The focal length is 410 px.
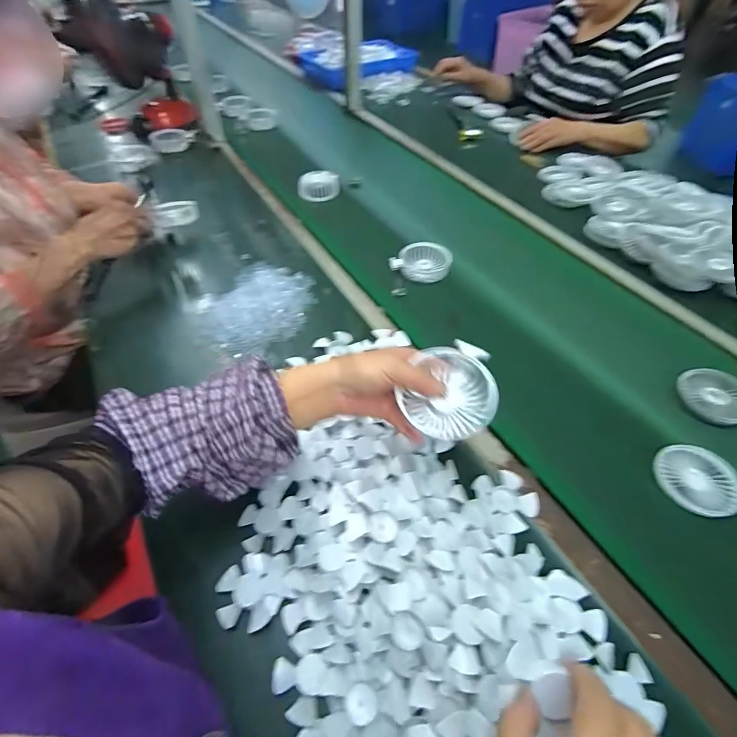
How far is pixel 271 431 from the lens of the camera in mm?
375

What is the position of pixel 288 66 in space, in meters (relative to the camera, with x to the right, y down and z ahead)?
(-0.339, -1.270, 1.714)

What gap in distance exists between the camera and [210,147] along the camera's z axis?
3.649ft

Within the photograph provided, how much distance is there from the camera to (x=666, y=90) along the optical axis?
1.177 m

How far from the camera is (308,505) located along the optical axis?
47.2 centimetres

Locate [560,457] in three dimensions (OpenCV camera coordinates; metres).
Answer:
(0.260, 0.121, 0.567)

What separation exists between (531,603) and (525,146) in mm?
1146

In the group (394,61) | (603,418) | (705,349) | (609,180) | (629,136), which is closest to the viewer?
(603,418)

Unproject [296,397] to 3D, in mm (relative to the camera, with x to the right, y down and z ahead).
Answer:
(-69, 27, 386)

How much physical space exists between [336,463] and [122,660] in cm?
29.0

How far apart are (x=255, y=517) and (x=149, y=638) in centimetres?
19.3

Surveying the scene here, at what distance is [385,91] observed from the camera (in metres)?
1.404

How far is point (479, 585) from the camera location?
1.261 ft

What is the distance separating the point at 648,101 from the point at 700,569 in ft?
4.110

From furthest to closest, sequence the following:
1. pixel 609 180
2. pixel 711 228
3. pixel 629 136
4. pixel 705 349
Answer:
1. pixel 629 136
2. pixel 609 180
3. pixel 711 228
4. pixel 705 349

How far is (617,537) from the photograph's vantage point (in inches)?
19.20

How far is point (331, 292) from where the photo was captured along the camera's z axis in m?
0.734

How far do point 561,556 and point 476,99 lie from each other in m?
1.446

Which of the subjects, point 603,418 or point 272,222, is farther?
point 272,222

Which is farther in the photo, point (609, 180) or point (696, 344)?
point (609, 180)

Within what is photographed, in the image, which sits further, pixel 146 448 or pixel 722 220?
pixel 722 220

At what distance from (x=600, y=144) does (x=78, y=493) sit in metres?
1.465

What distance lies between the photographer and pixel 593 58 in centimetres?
118.9
